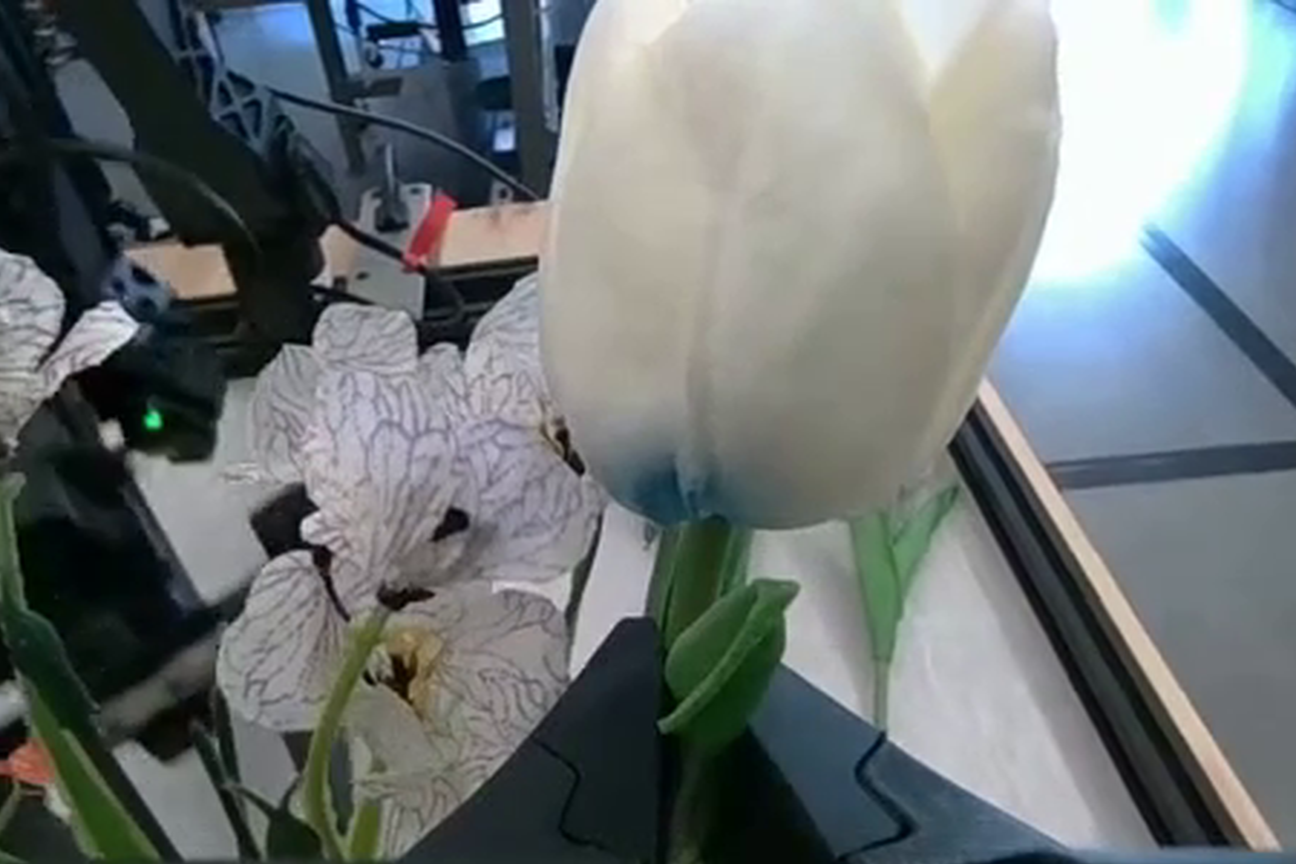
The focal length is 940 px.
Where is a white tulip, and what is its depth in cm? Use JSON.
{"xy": [796, 246], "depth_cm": 7.1}
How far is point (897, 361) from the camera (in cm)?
7.6
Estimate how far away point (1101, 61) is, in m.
2.81
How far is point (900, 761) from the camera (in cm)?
7.1
